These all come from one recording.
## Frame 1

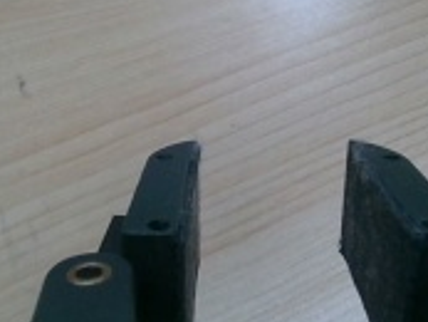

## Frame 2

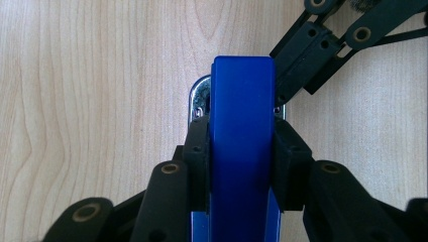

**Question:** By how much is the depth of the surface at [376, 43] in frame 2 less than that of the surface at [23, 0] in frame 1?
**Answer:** 0.200 m

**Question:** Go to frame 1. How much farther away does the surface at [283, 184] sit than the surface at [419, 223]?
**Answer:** 0.123 m

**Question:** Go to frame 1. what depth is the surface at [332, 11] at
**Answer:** 0.261 m

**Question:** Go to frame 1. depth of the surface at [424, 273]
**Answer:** 0.075 m

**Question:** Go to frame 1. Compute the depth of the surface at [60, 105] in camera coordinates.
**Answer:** 0.229 m

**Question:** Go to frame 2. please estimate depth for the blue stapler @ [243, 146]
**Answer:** 0.072 m

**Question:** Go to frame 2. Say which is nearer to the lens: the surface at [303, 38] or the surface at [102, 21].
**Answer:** the surface at [303, 38]

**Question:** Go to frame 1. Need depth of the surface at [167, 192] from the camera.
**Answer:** 0.088 m

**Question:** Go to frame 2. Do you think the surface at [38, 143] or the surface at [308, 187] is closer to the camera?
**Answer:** the surface at [308, 187]

